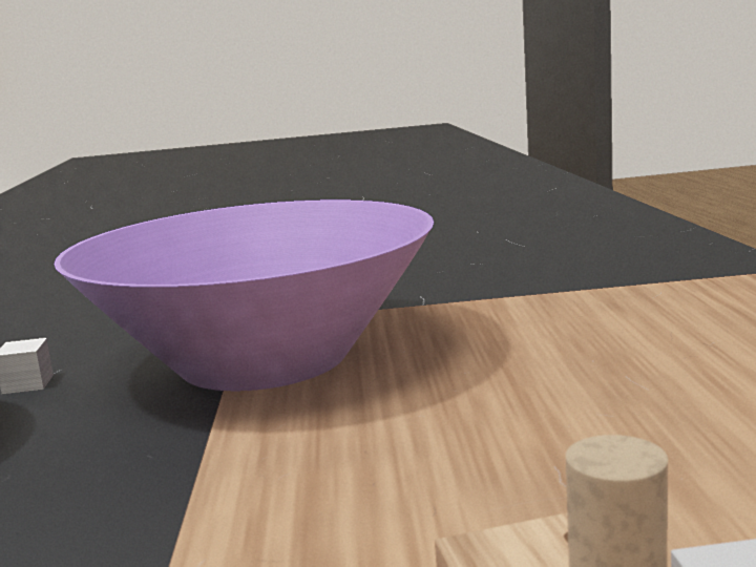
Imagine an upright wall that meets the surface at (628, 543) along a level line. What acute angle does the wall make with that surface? 0 degrees.
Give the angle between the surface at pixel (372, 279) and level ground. 54 degrees.
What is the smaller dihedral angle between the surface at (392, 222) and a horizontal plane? 56 degrees.
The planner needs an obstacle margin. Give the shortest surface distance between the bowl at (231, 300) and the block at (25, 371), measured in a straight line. 0.04 m.
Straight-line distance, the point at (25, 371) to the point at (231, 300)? 0.14 m.
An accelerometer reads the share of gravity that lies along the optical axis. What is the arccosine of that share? 75 degrees.
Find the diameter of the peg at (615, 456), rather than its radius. 0.02 m.
